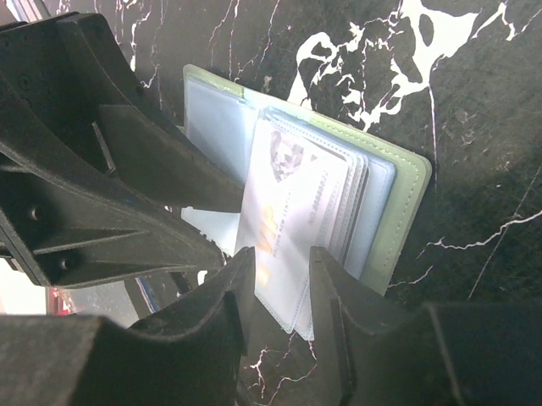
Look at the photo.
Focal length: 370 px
**Question:** Estimate depth: the spot at pixel <500, 261>.
**Answer:** 112 mm

**Question:** Estimate how far from the lens the spot at pixel <494, 84> is.
**Answer:** 104 mm

**Question:** Is the spot at pixel <375, 370> nearer to the camera than the spot at pixel <290, 374>, or the other way round?
**Answer:** the spot at pixel <375, 370>

**Question:** I want to know how far the spot at pixel <296, 383> is from the camera.
**Answer:** 211 mm

**Question:** Which is further into the scene, the spot at pixel <510, 21> or the spot at pixel <411, 309>?
**Answer:** the spot at pixel <411, 309>

**Question:** how far between the spot at pixel <500, 261> and the spot at pixel <494, 84>
**Answer:** 54 mm

